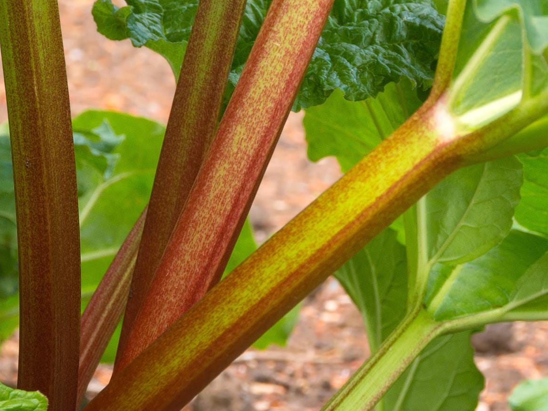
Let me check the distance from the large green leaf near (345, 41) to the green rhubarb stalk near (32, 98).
17.2 cm
